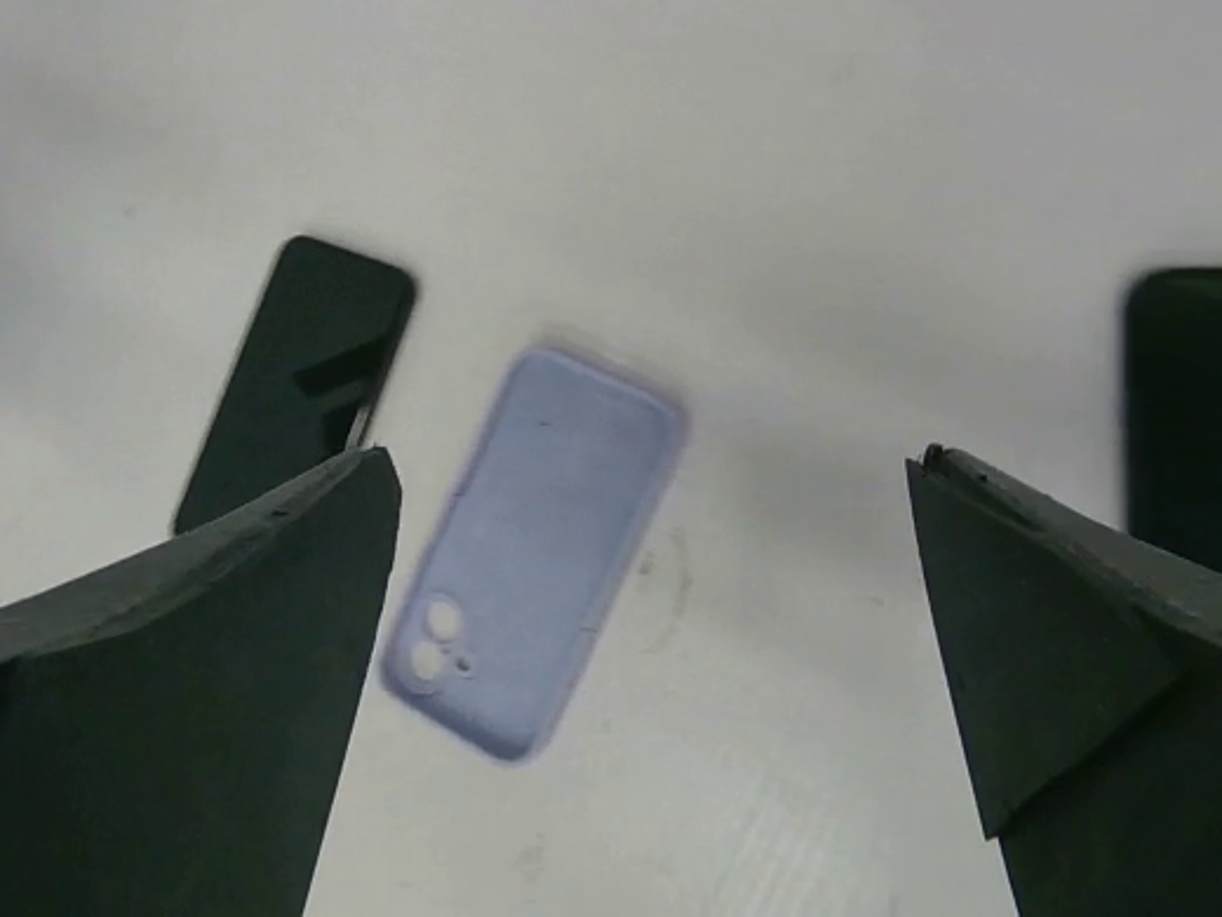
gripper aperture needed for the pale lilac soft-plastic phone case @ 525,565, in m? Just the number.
0.076

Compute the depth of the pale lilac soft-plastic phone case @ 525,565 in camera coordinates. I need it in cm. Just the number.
35.6

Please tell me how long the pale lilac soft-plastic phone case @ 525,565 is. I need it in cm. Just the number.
15.1

